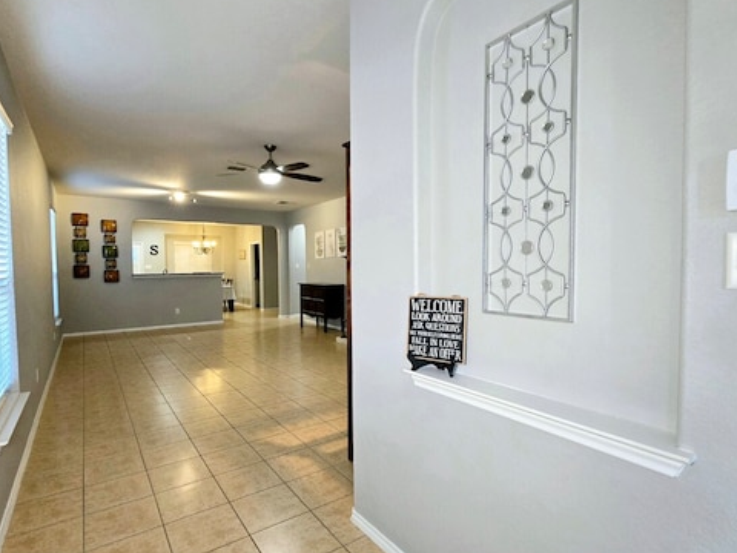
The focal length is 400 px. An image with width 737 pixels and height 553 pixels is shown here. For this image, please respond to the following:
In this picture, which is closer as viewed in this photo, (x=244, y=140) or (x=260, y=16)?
(x=260, y=16)

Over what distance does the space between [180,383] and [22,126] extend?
2716 mm

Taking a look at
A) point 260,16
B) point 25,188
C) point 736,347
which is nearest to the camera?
point 736,347

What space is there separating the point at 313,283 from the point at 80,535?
657 cm

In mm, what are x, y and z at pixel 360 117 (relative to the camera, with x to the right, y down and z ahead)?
(-41, -725, 1791)

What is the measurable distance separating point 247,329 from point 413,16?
6986 mm

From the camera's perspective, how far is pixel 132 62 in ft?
8.01

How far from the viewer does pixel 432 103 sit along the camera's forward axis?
1.53 m

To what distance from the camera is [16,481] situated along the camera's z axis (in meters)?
2.20

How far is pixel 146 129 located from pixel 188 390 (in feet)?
8.46

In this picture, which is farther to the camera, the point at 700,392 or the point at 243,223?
the point at 243,223

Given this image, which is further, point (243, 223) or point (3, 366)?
point (243, 223)

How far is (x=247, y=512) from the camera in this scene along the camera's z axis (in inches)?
81.0

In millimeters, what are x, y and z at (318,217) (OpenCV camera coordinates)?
(-1065, -1257, 8346)

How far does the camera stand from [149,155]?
14.8 ft

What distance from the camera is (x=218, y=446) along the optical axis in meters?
2.80

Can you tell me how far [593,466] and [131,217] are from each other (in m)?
8.14

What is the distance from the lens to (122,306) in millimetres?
7213

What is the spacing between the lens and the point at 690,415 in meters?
0.86

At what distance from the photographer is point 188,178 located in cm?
567

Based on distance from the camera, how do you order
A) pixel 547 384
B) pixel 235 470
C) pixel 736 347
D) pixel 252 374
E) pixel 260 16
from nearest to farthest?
pixel 736 347 < pixel 547 384 < pixel 260 16 < pixel 235 470 < pixel 252 374

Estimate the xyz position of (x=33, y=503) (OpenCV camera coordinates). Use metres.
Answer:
(-1.80, 1.21, 2.12)

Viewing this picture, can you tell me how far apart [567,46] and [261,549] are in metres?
2.25
